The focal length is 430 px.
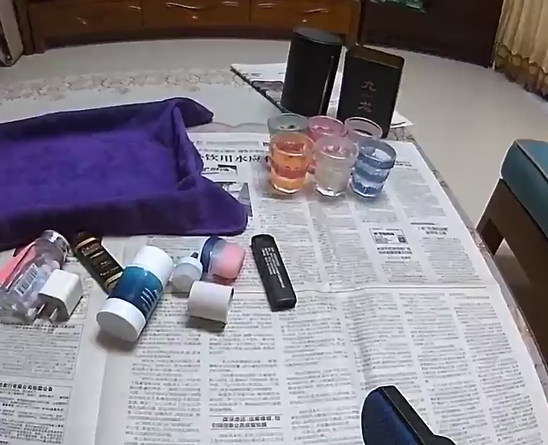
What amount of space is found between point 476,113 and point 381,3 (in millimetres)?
846

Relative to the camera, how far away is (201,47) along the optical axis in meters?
2.125

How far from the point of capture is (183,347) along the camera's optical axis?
311 millimetres

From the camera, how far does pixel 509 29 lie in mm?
2305

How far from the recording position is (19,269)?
316 millimetres

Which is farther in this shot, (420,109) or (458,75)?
(458,75)

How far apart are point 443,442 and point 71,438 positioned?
255 mm

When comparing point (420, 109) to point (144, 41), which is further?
point (144, 41)

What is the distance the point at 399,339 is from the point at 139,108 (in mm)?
420

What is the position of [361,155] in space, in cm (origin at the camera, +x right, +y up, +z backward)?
(9.6, 7.2, -46.1)

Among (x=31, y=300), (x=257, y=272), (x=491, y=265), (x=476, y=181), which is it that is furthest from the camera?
(x=476, y=181)

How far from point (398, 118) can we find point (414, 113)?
3.980 ft

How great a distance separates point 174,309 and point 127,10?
209.9cm

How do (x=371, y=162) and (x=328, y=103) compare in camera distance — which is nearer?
(x=371, y=162)

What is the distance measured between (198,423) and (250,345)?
75mm

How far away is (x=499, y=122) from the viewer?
1.869 m

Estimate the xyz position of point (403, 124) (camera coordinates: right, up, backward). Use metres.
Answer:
(0.206, 0.154, -0.647)

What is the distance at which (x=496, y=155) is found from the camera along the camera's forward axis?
1601 millimetres

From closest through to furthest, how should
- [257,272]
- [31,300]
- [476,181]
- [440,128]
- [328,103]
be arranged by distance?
[31,300] < [257,272] < [328,103] < [476,181] < [440,128]

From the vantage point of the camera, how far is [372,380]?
30.5 cm

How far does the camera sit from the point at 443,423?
281 mm

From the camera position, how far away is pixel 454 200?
1.639ft

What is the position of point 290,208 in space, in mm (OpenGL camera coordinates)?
(17, 15, -454)
